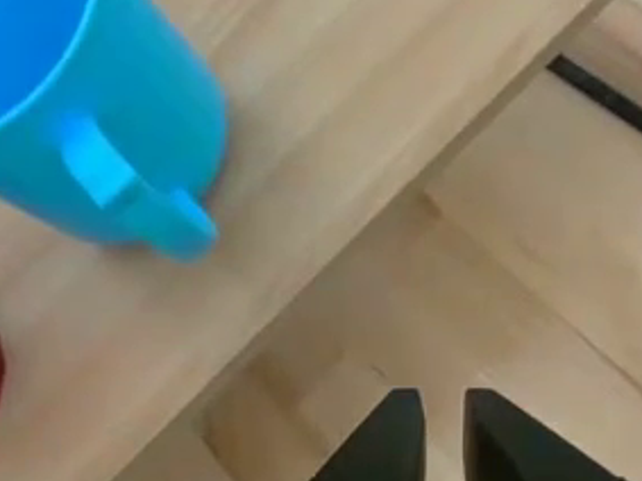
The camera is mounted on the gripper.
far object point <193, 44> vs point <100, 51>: Point <193, 44>.
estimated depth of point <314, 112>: 28 cm.
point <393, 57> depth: 28 cm.
